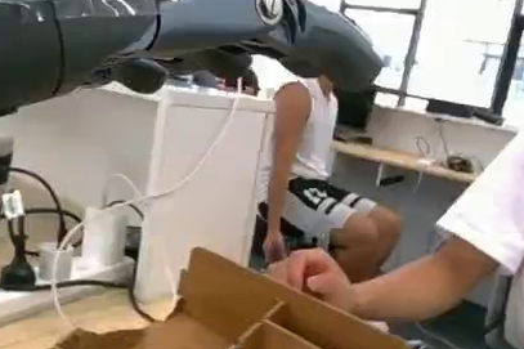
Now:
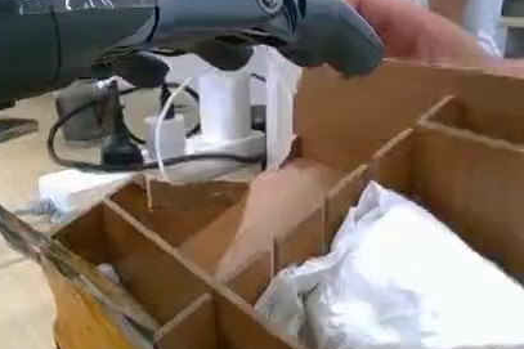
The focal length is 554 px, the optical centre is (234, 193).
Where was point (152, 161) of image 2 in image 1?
[44, 283]
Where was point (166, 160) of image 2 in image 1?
[58, 284]
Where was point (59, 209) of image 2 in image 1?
out of view
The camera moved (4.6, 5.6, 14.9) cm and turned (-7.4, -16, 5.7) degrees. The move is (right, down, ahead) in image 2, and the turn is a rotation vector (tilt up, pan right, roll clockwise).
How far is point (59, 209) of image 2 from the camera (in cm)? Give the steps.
Match in image 1: out of view, so can't triangulate
Depth ≈ 43.8 cm
